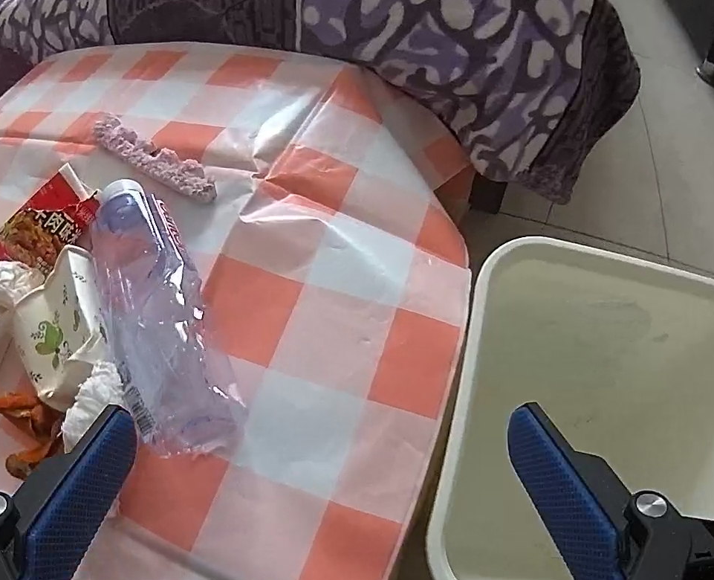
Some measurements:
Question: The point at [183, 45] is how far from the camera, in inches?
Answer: 16.9 inches.

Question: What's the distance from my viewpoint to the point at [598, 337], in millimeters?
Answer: 346 millimeters.

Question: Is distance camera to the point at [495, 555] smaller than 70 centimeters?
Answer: Yes.

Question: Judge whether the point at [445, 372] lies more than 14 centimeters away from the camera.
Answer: Yes.

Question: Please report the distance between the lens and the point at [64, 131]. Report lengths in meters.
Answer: 0.359 meters.

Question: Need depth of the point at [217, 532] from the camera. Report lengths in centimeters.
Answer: 21.0 centimeters.

